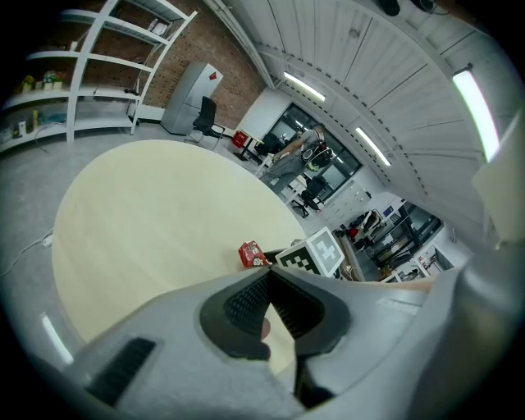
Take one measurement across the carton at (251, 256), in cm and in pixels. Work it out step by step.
Real size ≈ 6.1 cm
Endpoints: (242, 263), (261, 250)
Size in the image = sqrt((261 - 242)^2 + (263 - 250)^2) = 23 px
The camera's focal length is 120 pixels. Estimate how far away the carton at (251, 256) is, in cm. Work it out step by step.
Distance = focal length * real size / size in the image = 120 * 6.1 / 23 = 31.8 cm
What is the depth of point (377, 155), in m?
2.884
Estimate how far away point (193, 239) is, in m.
0.286
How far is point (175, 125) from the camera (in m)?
1.836
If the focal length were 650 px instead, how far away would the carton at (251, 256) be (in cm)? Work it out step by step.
Distance = focal length * real size / size in the image = 650 * 6.1 / 23 = 172.4 cm
